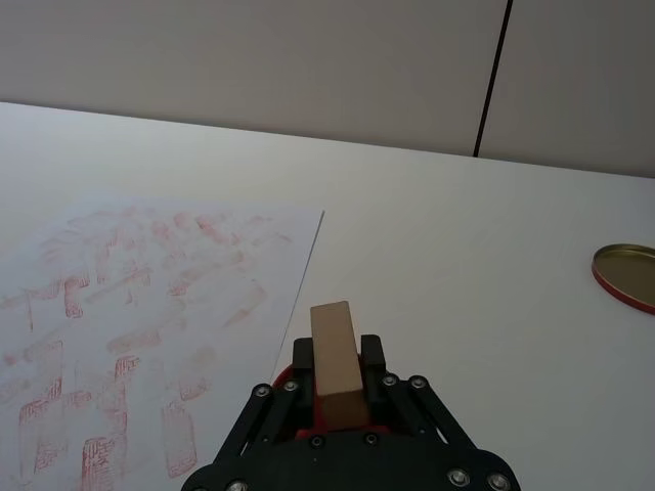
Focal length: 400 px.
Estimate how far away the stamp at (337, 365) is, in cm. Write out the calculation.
True span ≈ 1.8 cm
Opposite edges: (314, 370), (359, 362)
Span in the image = sqrt((359 - 314)^2 + (370 - 362)^2) = 46 px
Distance from the camera = focal length * true span / span in the image = 400 * 1.8 / 46 = 15.7 cm
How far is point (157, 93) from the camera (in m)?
0.469
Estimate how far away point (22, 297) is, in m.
0.256
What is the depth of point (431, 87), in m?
0.380
